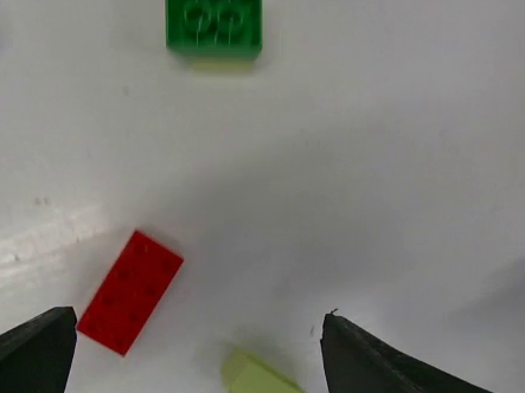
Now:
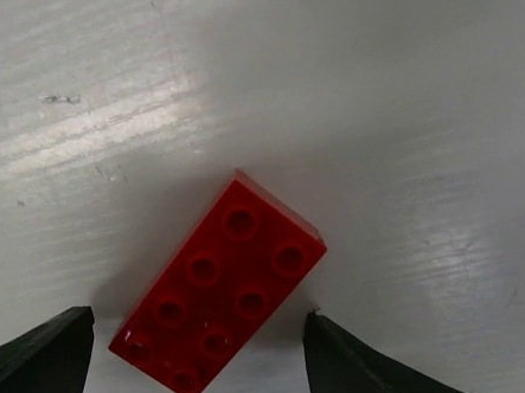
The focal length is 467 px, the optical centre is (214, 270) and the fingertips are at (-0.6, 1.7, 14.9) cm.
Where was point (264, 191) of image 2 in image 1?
[151, 238]
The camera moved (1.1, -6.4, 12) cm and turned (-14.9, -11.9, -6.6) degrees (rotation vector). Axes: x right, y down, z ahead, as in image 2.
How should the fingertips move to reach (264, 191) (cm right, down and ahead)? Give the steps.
Match in image 1: (151, 238)
Lens distortion: small
Without the rotation = (151, 238) rotated by (14.9, 11.9, 6.6) degrees = (260, 109)
Shift in y = 109 - 191 = -82 px
Pixels from centre = 109 - 270 = -161 px
Depth = (focal length * move down - pixels from centre * move ahead) / shift = (467 * (-6.4) - (-161) * 12) / (-82) = (-2988.8 - (-1932)) / (-82) = -1056.8 / (-82) = 12.9 cm
Right of the camera = (x - centre x) * depth / focal length = (264 - 214) * 12.9 / 467 = 1.4 cm
Down from the camera = (y - centre y) * depth / focal length = (191 - 270) * 12.9 / 467 = -2.2 cm
From the fingertips = (right, down, depth) - fingertips = (1.4, -2.2, 12.9) - (-0.6, 1.7, 14.9) = (2.0, -3.9, -2.0) cm
Between the fingers? no
